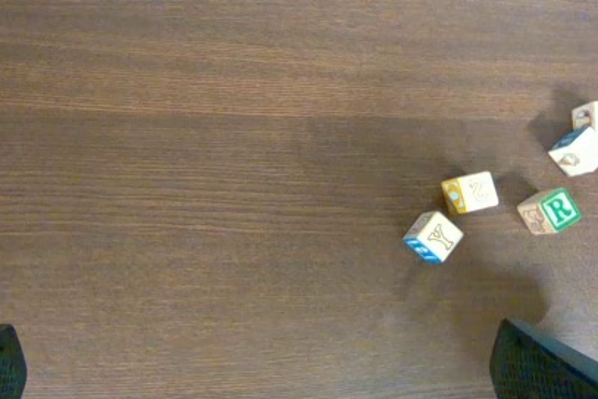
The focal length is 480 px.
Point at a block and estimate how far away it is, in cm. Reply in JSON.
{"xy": [434, 236], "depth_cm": 39.5}
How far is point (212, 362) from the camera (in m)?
0.389
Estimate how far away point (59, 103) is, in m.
0.412
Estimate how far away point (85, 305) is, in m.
0.385
